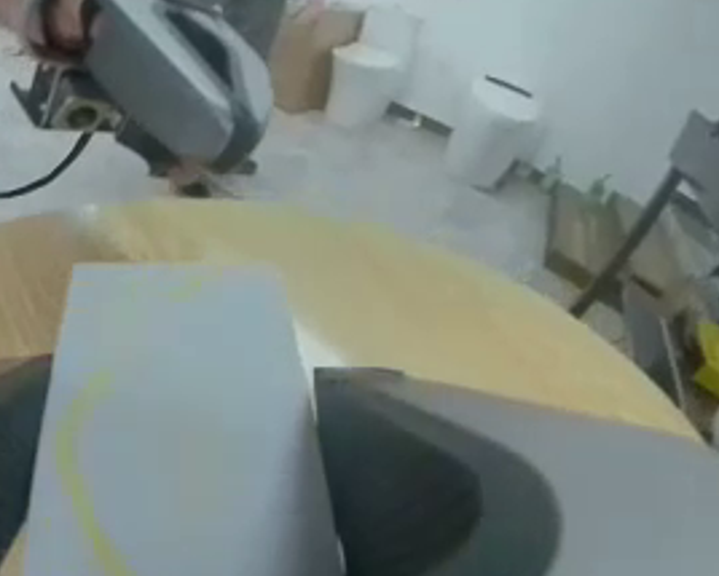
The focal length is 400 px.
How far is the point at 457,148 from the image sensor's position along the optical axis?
2.379 meters

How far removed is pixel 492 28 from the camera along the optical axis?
2.365 meters

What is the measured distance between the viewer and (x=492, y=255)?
6.318 ft

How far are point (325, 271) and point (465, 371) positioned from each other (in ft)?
0.349

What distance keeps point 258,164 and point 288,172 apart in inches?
5.73

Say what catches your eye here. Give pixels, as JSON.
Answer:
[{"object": "white rectangular box", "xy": [173, 480]}]

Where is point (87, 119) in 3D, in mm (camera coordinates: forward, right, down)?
(167, -138, -85)

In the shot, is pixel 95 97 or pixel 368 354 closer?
pixel 95 97

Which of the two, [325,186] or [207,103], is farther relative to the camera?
[325,186]

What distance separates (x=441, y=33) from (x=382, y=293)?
278.8 cm

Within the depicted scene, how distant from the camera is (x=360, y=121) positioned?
8.340 feet

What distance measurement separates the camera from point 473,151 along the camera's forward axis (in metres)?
2.299

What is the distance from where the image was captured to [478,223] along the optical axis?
6.929ft

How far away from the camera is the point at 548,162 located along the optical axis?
2.694m

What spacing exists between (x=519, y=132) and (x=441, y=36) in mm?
900

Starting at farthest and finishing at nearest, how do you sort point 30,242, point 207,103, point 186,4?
1. point 30,242
2. point 186,4
3. point 207,103

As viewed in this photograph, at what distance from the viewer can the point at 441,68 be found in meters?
2.624

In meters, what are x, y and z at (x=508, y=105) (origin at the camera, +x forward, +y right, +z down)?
(2.197, 0.863, -0.919)
